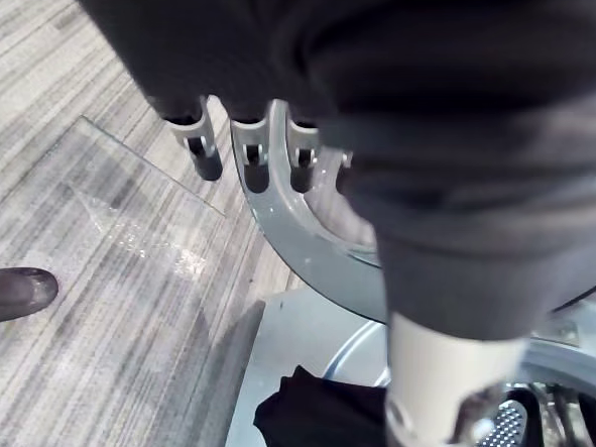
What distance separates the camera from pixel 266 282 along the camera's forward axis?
688mm

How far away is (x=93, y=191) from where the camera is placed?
49.8 centimetres

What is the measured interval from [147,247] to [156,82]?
1.700 ft

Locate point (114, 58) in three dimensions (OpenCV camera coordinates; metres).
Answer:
(-0.352, -0.317, 0.594)

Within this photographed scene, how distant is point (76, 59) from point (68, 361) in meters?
0.50

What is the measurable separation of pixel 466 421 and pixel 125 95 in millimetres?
697

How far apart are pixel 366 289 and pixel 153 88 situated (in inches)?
13.84

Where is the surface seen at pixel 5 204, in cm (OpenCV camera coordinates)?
(-40.4, -2.6, 41.8)

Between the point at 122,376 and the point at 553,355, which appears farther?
the point at 122,376

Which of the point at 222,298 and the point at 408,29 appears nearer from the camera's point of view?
the point at 408,29

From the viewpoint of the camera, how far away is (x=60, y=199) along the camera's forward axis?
463 millimetres

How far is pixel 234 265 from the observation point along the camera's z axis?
0.64m

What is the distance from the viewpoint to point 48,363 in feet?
1.31

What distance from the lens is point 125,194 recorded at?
0.53m

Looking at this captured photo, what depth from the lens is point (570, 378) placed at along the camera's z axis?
0.26 m

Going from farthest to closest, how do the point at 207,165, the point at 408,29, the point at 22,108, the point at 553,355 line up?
the point at 22,108 → the point at 553,355 → the point at 207,165 → the point at 408,29

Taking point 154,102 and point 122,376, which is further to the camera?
point 122,376

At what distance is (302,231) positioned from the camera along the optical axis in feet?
1.30

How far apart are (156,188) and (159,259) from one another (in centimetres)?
13.7

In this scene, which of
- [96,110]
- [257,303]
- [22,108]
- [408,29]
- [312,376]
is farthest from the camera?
[257,303]

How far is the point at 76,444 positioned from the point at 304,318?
14.11 inches

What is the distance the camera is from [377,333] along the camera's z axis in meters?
0.41

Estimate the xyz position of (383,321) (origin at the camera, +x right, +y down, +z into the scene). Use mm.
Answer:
(115, 131, 402)
